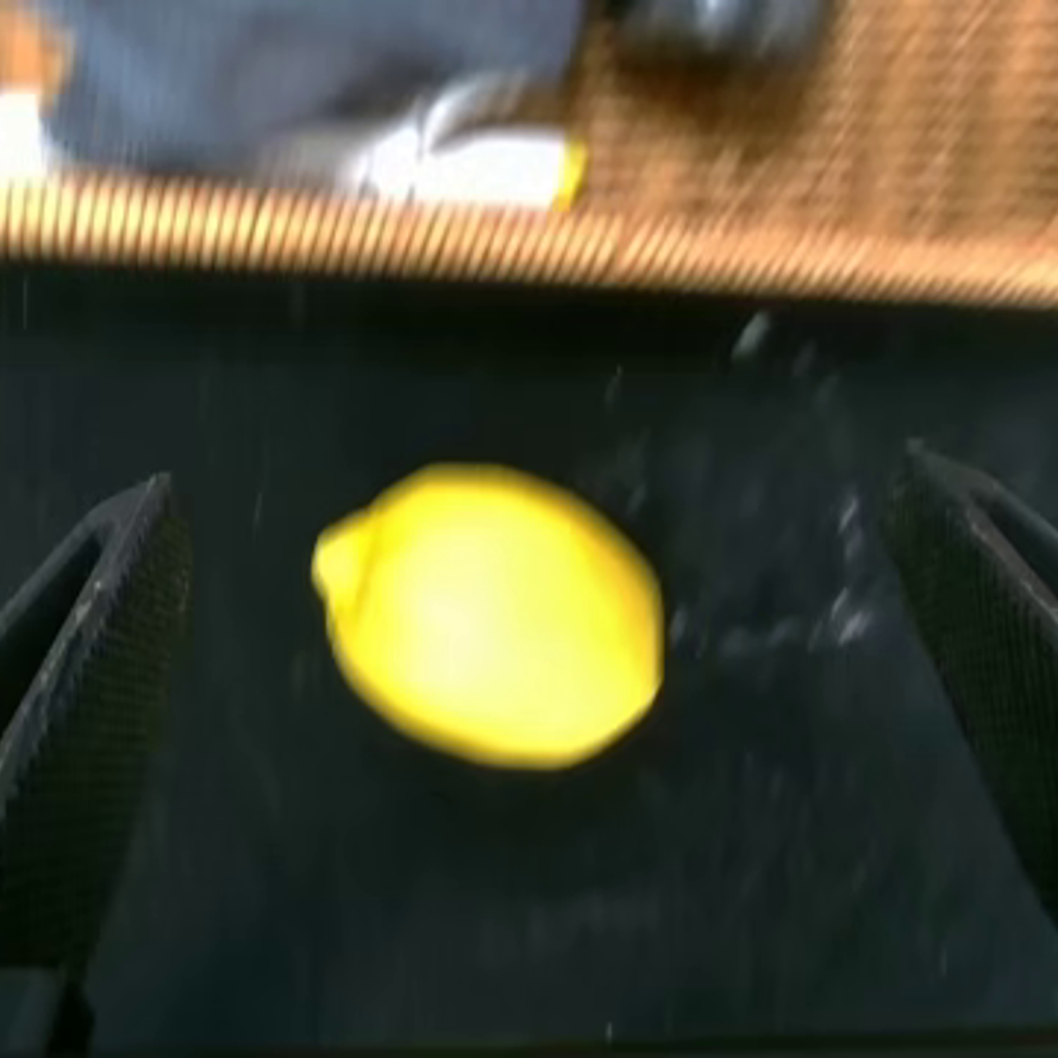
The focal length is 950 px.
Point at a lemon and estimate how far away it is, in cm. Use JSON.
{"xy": [486, 586], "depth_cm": 20.1}
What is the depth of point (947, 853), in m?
0.294
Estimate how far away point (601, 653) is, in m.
0.210
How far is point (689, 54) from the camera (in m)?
0.219
